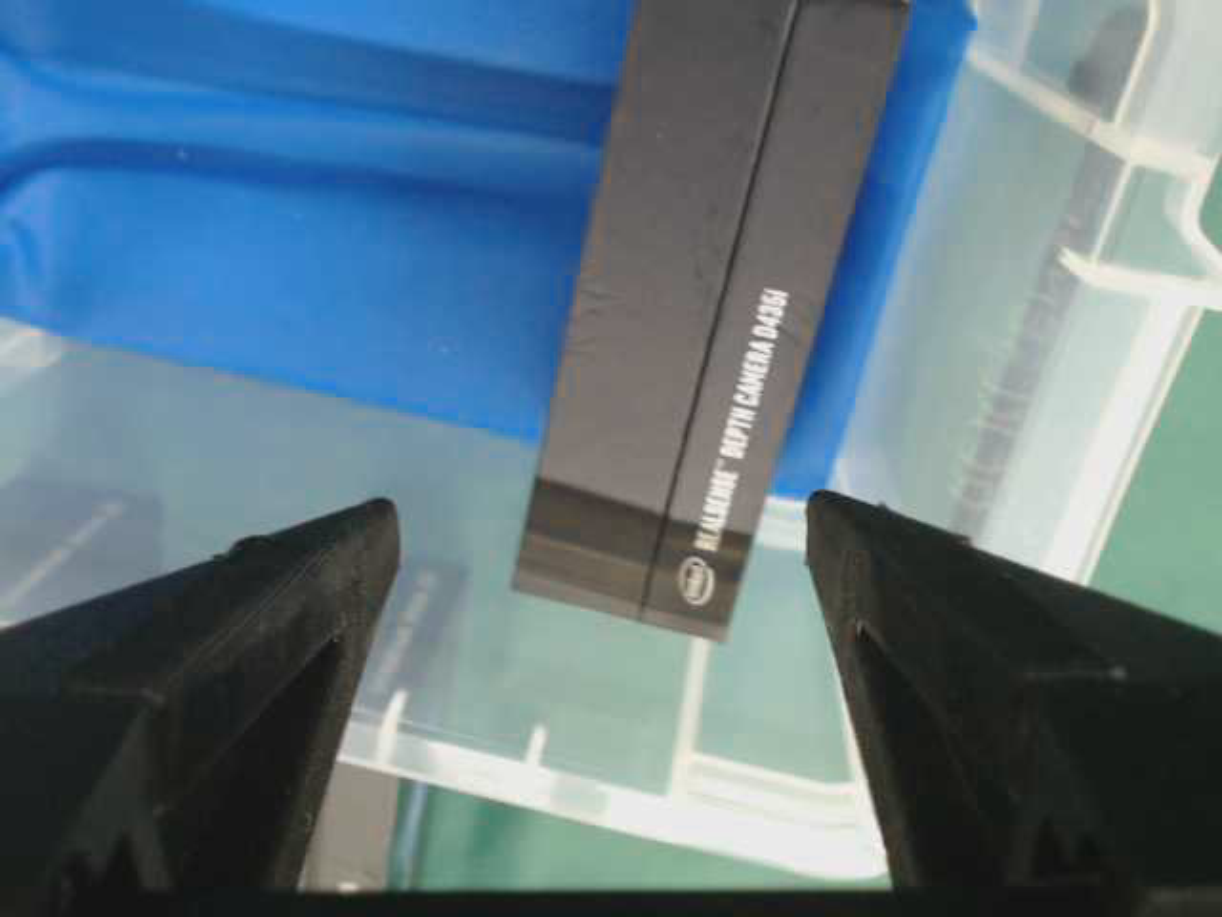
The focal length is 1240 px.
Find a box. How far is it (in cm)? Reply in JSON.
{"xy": [715, 304], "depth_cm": 25.7}
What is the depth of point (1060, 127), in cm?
24.2
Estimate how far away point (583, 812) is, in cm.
25.2
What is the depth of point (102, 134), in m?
0.35
